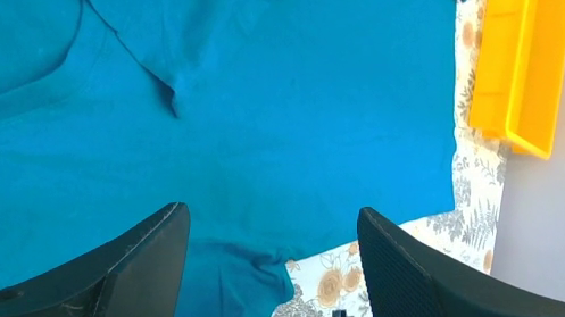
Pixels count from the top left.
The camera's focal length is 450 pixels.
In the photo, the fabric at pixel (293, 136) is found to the right of the gripper.
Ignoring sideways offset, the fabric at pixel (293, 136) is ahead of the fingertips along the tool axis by 20.0 cm.
